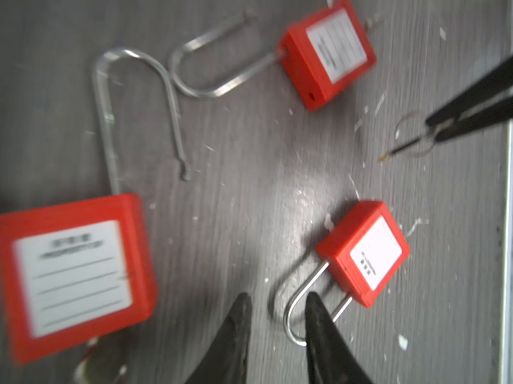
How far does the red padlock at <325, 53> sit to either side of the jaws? 2.7cm to the right
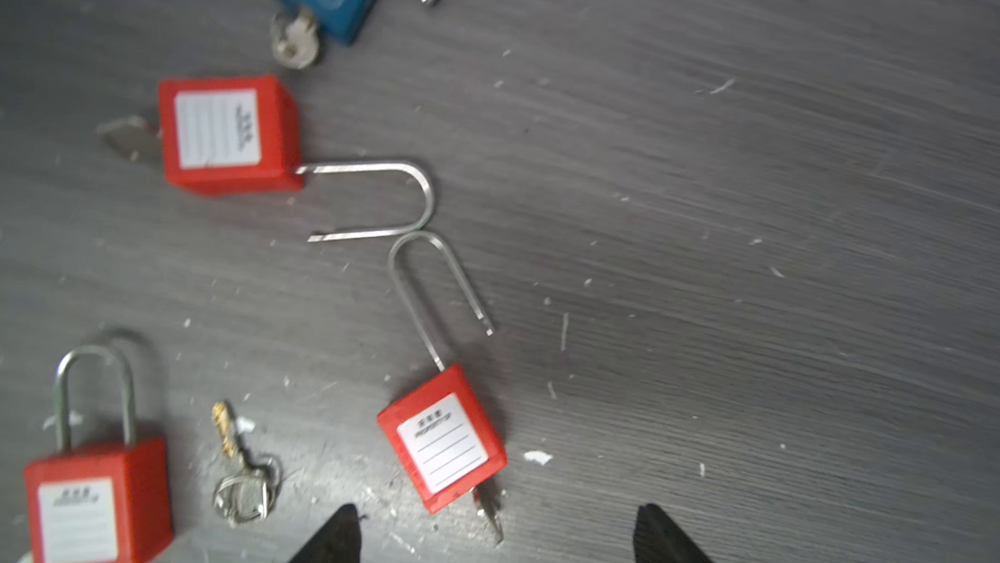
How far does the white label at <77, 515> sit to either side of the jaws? 16.6cm to the left
